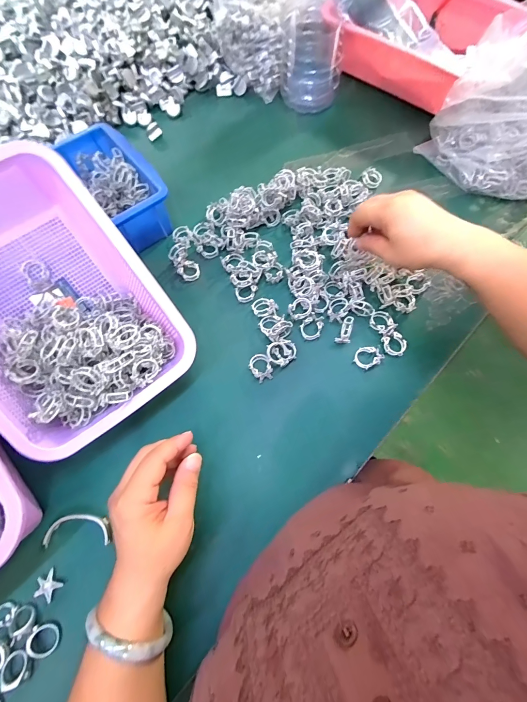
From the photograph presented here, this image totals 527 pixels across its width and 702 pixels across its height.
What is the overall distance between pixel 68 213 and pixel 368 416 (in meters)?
0.414

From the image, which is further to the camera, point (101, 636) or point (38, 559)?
point (38, 559)

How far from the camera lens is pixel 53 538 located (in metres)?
0.315

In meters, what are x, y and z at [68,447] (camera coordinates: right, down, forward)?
(-0.185, 0.092, 0.298)

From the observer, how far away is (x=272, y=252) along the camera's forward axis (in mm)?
420

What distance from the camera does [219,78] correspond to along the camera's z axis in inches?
22.12

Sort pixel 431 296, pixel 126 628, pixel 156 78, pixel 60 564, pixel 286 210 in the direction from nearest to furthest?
pixel 126 628, pixel 60 564, pixel 431 296, pixel 286 210, pixel 156 78

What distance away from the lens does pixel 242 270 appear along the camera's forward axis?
41.9 centimetres

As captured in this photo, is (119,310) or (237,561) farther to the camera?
(119,310)

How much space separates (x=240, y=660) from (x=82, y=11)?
3.006 feet

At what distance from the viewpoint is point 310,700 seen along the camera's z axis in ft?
0.555

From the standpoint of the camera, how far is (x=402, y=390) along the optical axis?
14.55 inches

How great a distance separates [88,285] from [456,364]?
1.116m

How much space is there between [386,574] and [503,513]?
0.277 feet

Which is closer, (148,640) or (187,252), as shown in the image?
(148,640)

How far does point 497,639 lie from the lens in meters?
0.155

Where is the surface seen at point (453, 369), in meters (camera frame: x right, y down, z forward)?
(0.646, 0.062, 1.073)

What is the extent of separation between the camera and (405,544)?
0.676 feet

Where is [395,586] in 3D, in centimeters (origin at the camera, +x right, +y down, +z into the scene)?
(8.0, 14.4, 19.2)

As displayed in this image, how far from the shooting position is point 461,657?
156mm

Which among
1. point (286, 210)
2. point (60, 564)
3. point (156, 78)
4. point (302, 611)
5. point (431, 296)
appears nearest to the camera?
point (302, 611)

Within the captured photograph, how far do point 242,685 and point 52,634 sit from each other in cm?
20.7

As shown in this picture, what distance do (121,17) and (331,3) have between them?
1.170 feet
